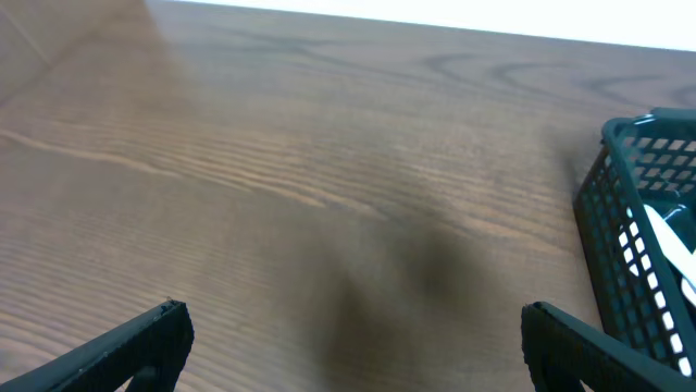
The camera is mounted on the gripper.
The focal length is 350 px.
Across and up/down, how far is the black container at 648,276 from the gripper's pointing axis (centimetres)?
right: 18.6 cm / down: 6.8 cm
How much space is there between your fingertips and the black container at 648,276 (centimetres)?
22.3 cm
